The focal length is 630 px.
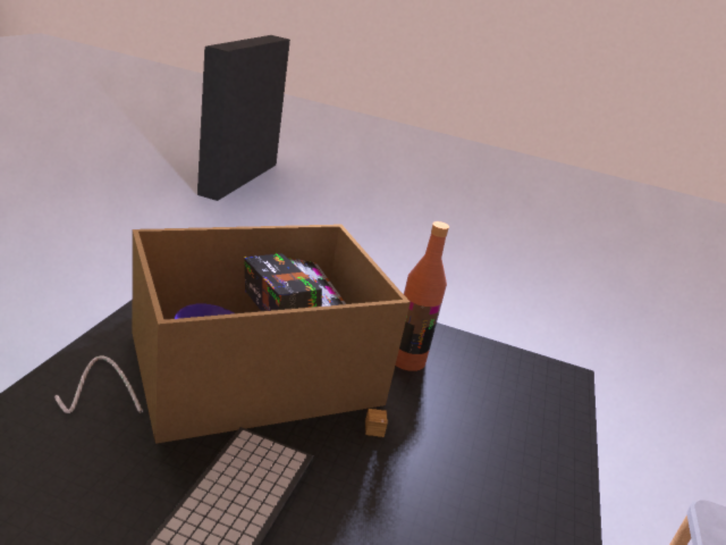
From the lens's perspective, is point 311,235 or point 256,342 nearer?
point 256,342

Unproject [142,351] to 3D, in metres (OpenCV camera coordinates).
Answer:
(-0.372, 0.133, 1.056)

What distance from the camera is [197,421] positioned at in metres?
0.975

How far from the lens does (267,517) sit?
86.1cm

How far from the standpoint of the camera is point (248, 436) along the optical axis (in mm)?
985

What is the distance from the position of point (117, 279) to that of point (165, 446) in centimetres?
169.6

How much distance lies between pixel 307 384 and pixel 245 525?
25.5 centimetres

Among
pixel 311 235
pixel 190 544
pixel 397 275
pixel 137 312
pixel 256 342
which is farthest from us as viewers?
pixel 397 275

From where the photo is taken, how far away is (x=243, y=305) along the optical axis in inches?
49.44

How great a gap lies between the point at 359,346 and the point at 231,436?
249mm

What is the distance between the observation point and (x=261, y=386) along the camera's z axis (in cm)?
99.3

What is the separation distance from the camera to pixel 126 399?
1.036 m

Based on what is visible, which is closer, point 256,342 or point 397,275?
point 256,342

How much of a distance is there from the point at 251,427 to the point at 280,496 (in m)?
0.163

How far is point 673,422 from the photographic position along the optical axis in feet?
7.507

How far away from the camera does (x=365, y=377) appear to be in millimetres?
1079

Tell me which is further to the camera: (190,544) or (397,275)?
(397,275)

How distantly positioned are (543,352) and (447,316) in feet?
1.385

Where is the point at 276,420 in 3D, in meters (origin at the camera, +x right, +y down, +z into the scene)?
(-0.144, 0.246, 1.043)

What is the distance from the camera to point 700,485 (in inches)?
79.32

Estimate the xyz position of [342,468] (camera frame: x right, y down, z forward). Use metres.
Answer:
(-0.033, 0.307, 0.983)

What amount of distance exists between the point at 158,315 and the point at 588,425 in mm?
810

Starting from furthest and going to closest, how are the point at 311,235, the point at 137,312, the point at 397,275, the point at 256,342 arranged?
the point at 397,275 → the point at 311,235 → the point at 137,312 → the point at 256,342
